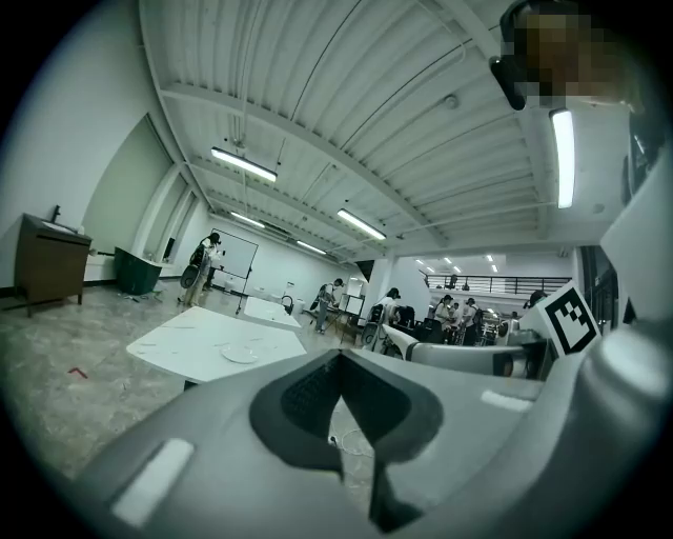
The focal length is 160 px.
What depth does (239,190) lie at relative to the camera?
346.6 centimetres

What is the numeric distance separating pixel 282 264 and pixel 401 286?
3.761 m

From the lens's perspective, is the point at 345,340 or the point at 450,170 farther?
the point at 345,340

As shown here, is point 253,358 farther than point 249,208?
No

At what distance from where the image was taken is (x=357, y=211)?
3.203 meters

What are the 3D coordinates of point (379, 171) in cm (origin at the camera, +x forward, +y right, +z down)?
(199.2, 57.3, -140.5)

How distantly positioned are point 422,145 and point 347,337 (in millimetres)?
4422

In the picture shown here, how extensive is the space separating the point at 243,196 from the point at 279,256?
2.112 m

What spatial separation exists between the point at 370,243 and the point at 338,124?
316.9 cm

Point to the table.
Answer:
[174, 354]

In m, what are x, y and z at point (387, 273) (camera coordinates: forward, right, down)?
(4.243, 1.346, 0.083)

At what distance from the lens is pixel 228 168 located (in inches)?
104.90

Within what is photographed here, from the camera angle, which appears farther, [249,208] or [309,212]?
[249,208]

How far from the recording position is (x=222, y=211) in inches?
173.08

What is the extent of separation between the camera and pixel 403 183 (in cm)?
207.4

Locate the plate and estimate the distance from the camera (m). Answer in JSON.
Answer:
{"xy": [241, 356], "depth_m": 0.529}

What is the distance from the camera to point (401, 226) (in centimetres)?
325.1

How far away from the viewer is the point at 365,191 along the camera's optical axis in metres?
2.511

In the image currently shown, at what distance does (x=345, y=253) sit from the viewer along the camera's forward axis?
16.312 ft
